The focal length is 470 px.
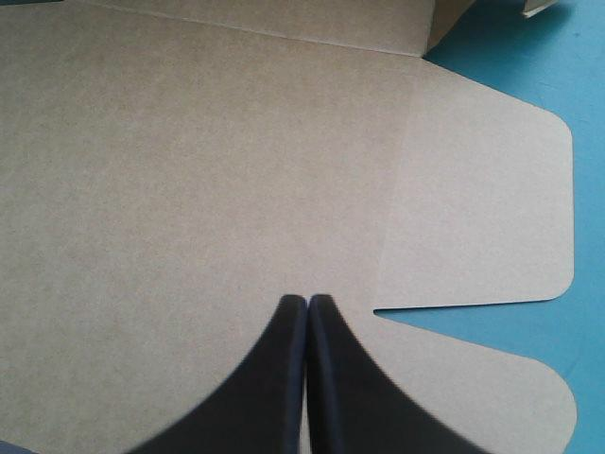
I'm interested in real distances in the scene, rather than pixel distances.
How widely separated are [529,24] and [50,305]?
0.348m

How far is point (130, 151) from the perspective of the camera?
28.3 centimetres

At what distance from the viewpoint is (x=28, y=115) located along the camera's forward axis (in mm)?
297

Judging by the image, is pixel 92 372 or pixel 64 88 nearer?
pixel 92 372

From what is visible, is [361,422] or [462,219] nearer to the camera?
[361,422]

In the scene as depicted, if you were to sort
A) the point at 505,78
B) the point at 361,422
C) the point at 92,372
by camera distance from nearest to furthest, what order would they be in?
the point at 361,422 < the point at 92,372 < the point at 505,78

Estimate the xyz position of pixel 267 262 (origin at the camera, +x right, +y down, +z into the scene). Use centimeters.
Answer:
(-1.9, 3.1, 25.1)

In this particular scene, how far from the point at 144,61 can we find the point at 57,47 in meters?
0.062

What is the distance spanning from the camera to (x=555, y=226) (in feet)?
0.848

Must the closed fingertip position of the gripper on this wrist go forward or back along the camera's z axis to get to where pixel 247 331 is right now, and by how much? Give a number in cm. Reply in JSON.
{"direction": "forward", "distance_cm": 11.2}

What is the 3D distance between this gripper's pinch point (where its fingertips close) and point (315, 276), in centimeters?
12.5

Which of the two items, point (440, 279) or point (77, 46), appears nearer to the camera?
point (440, 279)

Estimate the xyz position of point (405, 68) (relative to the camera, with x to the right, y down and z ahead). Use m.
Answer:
(0.069, -0.090, 0.311)

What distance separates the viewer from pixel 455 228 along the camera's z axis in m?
0.259

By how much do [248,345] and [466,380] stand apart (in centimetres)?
10.6

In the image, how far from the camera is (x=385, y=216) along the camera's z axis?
0.262 metres

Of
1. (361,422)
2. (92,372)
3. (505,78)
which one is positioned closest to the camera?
(361,422)

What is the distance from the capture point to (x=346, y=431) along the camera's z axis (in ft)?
0.211

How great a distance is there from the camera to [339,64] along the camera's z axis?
0.313 meters

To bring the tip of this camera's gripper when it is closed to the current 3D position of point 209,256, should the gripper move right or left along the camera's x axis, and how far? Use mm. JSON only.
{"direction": "left", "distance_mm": 51}

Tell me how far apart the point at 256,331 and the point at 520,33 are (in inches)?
10.44

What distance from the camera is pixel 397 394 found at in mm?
76

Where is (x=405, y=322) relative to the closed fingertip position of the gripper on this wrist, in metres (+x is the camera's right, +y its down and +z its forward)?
(0.051, 0.027, 0.114)

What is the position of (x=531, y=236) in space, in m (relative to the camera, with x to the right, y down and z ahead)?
(0.125, 0.017, 0.256)

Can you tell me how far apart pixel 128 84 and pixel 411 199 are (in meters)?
0.196

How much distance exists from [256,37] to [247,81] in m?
0.040

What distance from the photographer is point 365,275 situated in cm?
24.7
